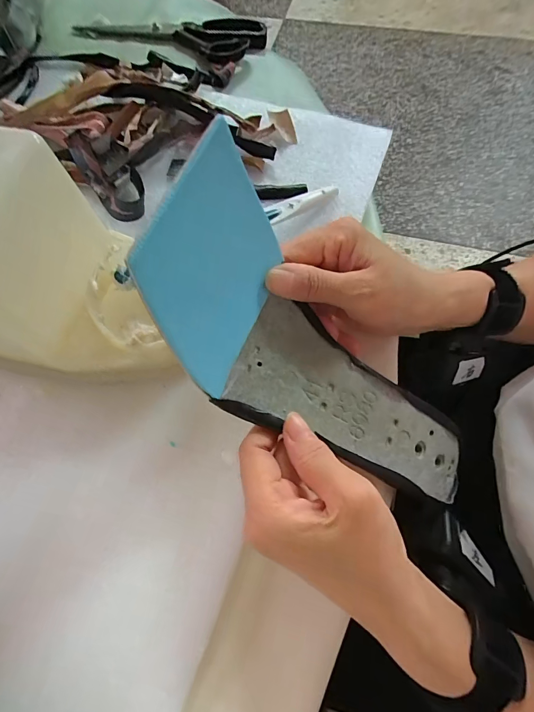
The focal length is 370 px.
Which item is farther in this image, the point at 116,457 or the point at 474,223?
the point at 474,223

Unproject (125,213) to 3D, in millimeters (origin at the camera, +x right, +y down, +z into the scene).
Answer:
(-112, -113, 293)

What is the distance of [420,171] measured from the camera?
120.8 cm

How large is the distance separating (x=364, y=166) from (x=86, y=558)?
13.75 inches

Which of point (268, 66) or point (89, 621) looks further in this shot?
point (268, 66)

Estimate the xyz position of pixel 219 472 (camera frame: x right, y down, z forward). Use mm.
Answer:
(-30, 73, 233)

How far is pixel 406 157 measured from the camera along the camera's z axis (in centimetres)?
123.1

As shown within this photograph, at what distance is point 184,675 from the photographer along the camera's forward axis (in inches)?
7.65

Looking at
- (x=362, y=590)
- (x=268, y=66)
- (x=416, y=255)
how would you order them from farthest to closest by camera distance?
(x=416, y=255) → (x=268, y=66) → (x=362, y=590)

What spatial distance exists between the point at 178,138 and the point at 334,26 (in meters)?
1.687

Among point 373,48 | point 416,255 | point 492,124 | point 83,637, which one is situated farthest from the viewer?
point 373,48

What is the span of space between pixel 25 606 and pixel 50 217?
0.218 metres

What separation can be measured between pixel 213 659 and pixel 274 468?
0.361ft

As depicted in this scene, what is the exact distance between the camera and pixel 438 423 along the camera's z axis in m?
0.241

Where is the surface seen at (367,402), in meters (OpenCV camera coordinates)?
(0.059, 0.027, 0.219)

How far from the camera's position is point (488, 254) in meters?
1.081

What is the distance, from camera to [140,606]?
0.206m

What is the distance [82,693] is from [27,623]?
0.151 feet

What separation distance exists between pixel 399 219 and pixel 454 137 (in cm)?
39.1

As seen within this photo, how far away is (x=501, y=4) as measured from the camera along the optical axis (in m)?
1.452

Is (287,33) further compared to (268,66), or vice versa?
(287,33)

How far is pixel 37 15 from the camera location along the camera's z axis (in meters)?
0.406

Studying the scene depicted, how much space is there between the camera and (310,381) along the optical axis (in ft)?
0.704
